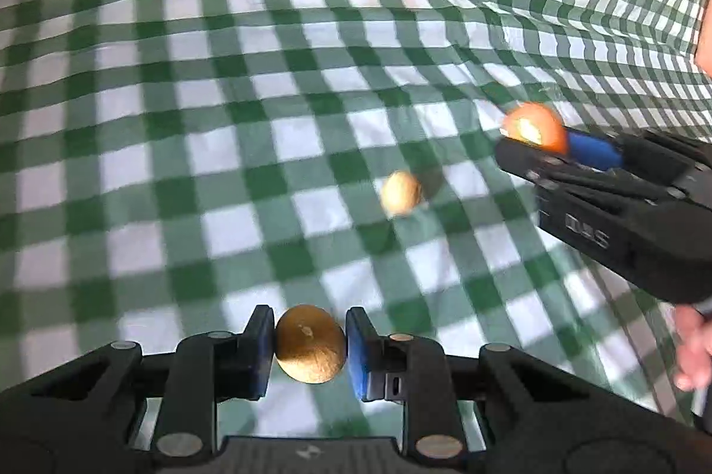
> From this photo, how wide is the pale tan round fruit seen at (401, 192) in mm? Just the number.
29
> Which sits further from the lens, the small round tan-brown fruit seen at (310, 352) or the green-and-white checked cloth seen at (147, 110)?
green-and-white checked cloth
